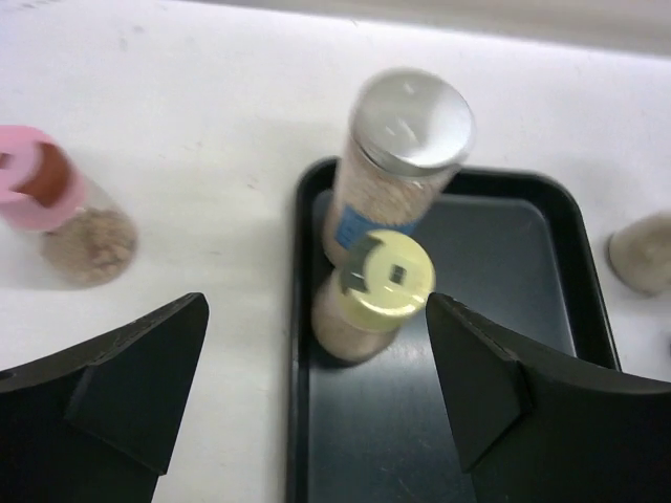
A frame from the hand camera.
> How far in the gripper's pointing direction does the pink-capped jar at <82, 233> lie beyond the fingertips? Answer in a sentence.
The along-axis distance from the fingertips to the pink-capped jar at <82, 233> works out to 83 millimetres.
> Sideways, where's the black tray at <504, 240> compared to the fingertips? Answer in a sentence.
I need to move sideways to line up with the black tray at <504, 240>, and the move is 157 millimetres to the right.
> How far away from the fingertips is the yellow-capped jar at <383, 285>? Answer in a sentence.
From the fingertips, the distance to the yellow-capped jar at <383, 285> comes to 65 millimetres.
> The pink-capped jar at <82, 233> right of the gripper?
No.
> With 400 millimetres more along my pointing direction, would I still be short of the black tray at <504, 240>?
No.
